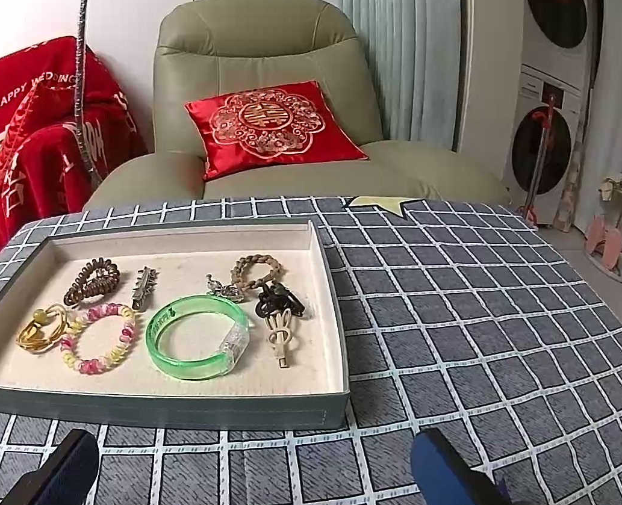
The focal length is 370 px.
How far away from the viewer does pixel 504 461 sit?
18.3 centimetres

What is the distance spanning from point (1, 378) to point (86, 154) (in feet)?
2.496

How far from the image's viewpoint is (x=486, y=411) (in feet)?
0.715

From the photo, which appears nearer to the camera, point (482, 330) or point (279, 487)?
point (279, 487)

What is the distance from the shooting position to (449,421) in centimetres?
21.1

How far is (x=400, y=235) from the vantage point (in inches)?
16.69

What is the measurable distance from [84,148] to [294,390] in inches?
34.09

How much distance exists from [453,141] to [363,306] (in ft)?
3.634

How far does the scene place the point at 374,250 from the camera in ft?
1.275

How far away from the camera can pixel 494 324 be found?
0.296 m

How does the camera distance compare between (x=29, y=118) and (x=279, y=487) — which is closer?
(x=279, y=487)

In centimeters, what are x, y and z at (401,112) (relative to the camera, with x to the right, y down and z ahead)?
(34.0, -51.7, 126.4)

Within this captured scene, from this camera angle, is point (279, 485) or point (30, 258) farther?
point (30, 258)

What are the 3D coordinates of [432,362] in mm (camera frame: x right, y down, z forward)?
(92, 77, 255)

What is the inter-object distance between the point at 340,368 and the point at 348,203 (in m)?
0.311

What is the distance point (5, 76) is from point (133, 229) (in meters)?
1.459

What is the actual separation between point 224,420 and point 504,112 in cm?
139.9

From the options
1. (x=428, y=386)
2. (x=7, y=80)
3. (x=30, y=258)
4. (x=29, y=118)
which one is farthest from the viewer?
(x=7, y=80)

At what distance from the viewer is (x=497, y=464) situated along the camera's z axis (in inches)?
7.14

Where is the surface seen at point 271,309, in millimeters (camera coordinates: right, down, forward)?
(-30, 43, 279)

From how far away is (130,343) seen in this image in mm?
246

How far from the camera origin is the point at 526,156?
1555 millimetres

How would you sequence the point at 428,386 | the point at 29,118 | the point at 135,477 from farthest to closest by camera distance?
the point at 29,118
the point at 428,386
the point at 135,477
